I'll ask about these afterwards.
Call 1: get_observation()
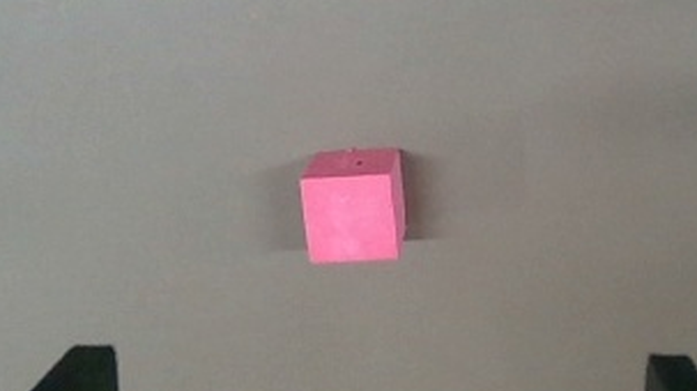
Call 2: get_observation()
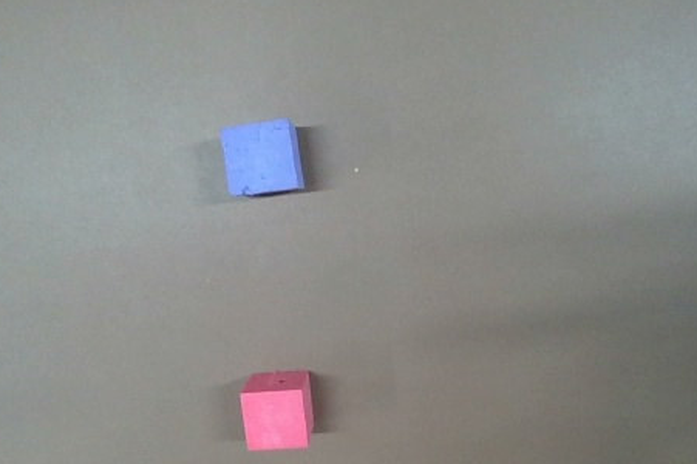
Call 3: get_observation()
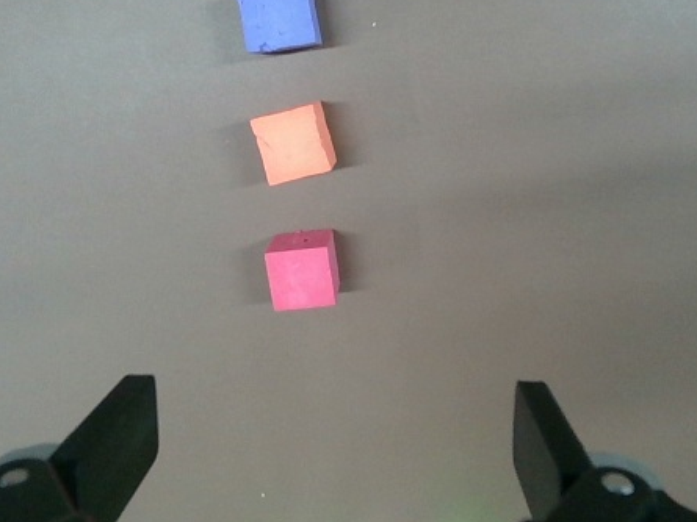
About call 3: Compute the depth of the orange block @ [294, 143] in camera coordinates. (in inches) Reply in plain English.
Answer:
That's 21.3 inches.
